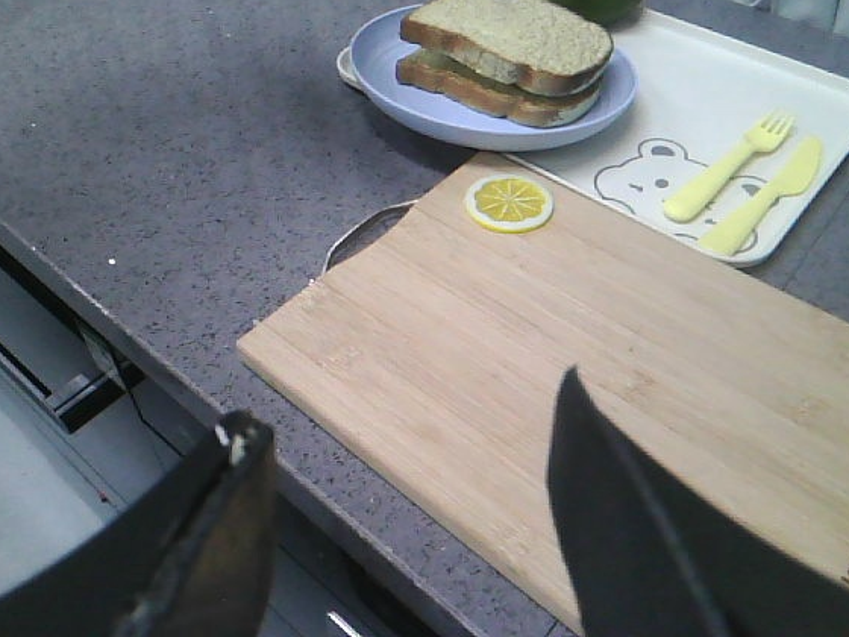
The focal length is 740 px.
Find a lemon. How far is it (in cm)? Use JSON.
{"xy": [507, 203], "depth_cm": 49.5}
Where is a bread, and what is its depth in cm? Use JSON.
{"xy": [504, 31], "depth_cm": 55.8}
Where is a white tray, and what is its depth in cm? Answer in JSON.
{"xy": [708, 84], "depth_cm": 62.5}
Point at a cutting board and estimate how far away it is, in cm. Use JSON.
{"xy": [429, 349], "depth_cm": 41.5}
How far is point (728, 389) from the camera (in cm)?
39.4
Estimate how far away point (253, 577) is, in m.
0.102
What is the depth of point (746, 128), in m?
0.579
